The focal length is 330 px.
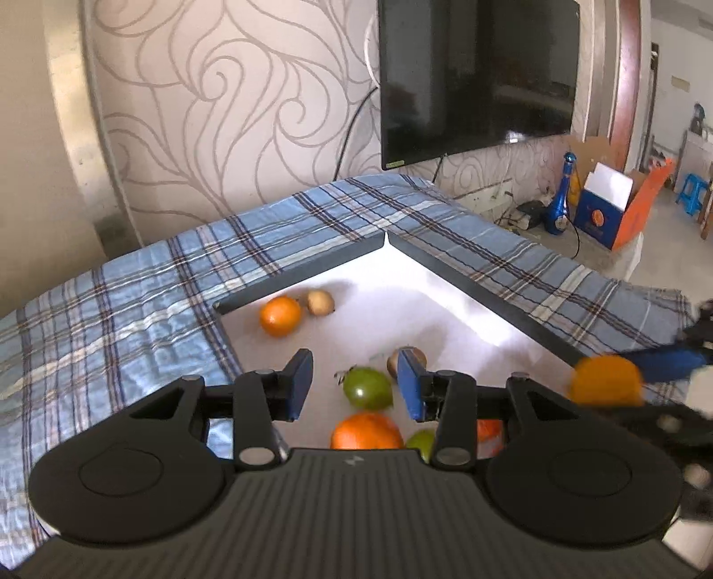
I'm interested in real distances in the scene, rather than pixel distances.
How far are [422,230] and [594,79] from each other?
1579 mm

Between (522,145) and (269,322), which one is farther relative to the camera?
(522,145)

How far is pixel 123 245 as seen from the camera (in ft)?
1.337

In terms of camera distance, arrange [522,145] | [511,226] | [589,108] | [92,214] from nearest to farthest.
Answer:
[92,214] < [522,145] < [511,226] < [589,108]

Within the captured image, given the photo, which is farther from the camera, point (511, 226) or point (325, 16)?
point (511, 226)

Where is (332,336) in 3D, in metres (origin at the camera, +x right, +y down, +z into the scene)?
(-0.019, 0.045, 0.262)

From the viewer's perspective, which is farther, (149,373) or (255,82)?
(255,82)

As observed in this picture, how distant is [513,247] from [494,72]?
0.545 meters

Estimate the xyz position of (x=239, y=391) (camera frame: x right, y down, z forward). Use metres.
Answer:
(-0.033, 0.032, 0.087)

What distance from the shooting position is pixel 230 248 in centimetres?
38.0

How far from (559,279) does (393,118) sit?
407 millimetres

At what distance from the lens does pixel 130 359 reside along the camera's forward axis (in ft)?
0.808

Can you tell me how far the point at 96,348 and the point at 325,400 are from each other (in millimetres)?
243

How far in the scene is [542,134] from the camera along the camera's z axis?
0.884 meters

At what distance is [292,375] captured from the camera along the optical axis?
0.109 meters

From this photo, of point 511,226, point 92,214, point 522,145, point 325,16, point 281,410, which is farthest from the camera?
point 511,226

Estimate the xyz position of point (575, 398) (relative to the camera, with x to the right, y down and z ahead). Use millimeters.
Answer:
(94, 51, 114)

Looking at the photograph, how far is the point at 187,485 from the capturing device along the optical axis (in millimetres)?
48

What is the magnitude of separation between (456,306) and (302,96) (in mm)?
463

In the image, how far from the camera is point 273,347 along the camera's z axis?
0.831 ft

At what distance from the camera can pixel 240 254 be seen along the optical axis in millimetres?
370

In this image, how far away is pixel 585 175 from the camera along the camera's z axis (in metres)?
1.045

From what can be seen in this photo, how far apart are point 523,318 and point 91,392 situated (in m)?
0.361
